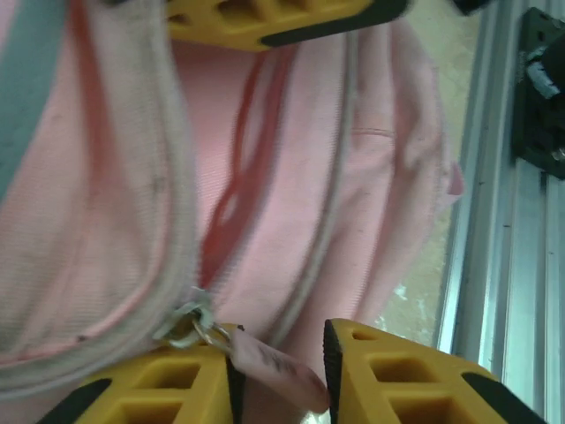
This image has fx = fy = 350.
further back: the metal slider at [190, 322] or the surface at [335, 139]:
the surface at [335, 139]
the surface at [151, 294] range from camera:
68 mm
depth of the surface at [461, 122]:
268 mm
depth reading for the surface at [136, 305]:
68 mm
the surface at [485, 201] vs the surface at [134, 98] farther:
the surface at [485, 201]
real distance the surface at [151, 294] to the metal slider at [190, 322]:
12 mm
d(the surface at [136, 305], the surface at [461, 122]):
278 mm
